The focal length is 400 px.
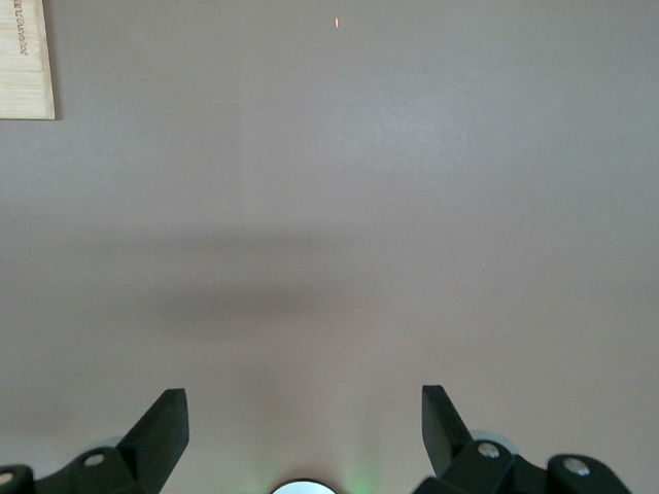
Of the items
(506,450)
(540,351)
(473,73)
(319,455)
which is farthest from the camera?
(319,455)

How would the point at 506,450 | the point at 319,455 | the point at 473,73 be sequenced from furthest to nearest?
the point at 319,455
the point at 473,73
the point at 506,450

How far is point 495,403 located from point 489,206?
1.086ft

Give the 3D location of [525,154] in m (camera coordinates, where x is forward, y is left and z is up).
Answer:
(0.589, -0.288, 0.139)

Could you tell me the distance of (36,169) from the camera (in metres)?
0.60

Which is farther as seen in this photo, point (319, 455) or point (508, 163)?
point (319, 455)

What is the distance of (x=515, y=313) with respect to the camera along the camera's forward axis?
0.63 m

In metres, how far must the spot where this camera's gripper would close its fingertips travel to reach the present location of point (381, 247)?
0.47

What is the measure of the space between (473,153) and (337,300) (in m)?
0.30

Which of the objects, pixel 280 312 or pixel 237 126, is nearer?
pixel 237 126

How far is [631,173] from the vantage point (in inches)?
23.23

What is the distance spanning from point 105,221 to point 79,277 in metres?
0.10

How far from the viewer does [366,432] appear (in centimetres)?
67.7

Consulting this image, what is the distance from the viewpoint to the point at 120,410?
2.225 ft

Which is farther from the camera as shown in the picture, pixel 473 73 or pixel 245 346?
pixel 245 346

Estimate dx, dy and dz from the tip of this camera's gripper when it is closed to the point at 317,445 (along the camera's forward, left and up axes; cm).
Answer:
(52.0, 1.4, -27.9)

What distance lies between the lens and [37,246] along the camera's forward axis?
62.8cm

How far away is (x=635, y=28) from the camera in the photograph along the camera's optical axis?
1.818ft

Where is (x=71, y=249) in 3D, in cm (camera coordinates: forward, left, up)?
(62.8, 41.4, -0.1)

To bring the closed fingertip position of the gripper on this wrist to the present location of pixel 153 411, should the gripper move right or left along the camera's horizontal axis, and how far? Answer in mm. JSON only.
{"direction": "left", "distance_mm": 48}

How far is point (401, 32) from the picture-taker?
0.56 meters

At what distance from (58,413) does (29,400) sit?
5.2 centimetres

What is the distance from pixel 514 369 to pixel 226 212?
1.736 feet

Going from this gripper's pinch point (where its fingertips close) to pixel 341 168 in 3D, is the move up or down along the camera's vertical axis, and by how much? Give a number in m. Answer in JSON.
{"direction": "up", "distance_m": 0.180}

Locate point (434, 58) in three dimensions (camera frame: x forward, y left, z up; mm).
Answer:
(567, -146, 273)

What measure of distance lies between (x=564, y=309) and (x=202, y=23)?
699 mm

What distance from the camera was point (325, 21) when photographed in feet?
1.84
